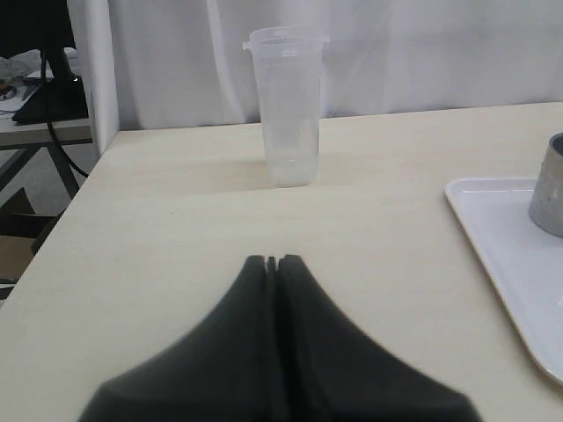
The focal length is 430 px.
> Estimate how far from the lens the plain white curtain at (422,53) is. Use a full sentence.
From the lens, the plain white curtain at (422,53) is about 64.2 centimetres away.
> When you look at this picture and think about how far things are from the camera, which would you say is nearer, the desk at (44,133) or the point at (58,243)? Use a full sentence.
Looking at the desk at (44,133) and the point at (58,243), what sits nearer the lens is the point at (58,243).
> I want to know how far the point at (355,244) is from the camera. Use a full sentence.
The point at (355,244) lies at roughly 41.9 centimetres from the camera.
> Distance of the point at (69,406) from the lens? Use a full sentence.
The point at (69,406) lies at roughly 29.5 centimetres from the camera.
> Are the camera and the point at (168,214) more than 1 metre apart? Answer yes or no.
no
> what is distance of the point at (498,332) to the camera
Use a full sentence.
The range from the camera to the point at (498,332) is 32.3 centimetres.
